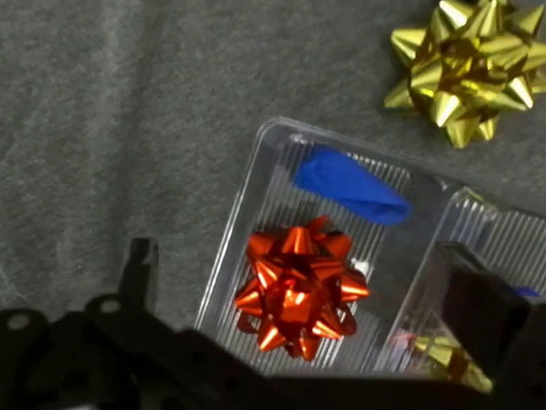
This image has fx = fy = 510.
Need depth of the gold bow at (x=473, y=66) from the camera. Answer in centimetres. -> about 22.1 centimetres
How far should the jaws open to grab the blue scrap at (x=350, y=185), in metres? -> about 0.022 metres
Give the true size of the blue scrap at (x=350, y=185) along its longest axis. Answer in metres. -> about 0.059 metres
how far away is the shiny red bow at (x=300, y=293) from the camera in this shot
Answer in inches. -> about 9.2 inches
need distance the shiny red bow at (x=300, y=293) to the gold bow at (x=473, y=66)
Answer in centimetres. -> about 12.4 centimetres
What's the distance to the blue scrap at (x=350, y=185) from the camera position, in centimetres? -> about 23.9 centimetres
